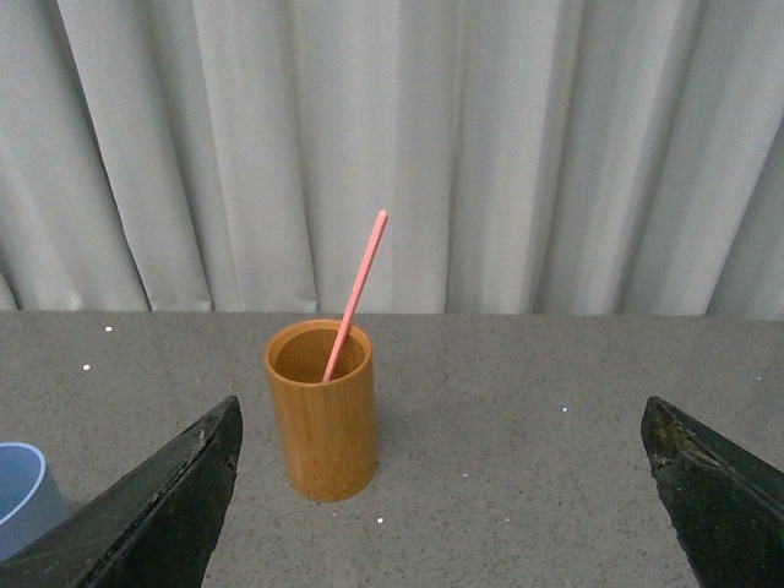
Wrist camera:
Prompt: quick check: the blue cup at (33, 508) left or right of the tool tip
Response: Left

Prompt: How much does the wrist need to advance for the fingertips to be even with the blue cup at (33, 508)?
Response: About 4.5 inches

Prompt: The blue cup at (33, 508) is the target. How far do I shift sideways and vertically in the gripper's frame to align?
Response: Left: 9.0 inches, down: 7.5 inches

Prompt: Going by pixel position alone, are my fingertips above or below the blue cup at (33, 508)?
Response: Above

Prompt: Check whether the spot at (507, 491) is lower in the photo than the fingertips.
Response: Yes

